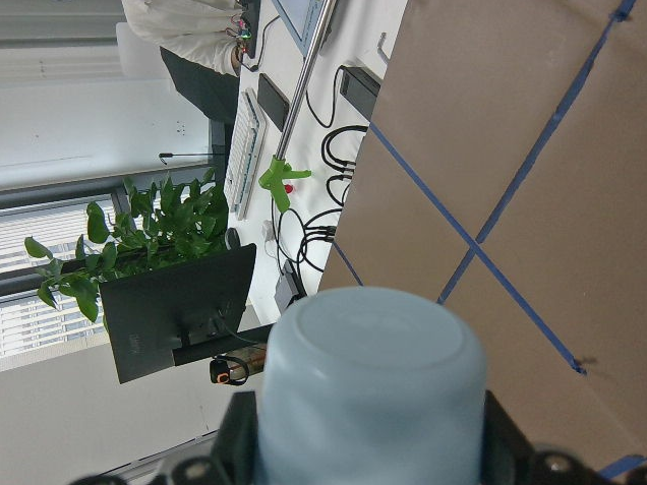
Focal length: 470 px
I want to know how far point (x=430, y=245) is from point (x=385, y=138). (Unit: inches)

roughly 6.1 inches

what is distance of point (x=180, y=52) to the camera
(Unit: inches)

I'd say 60.9 inches.

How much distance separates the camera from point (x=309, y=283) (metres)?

About 1.109 metres from the camera.

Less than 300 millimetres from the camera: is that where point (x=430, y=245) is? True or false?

false

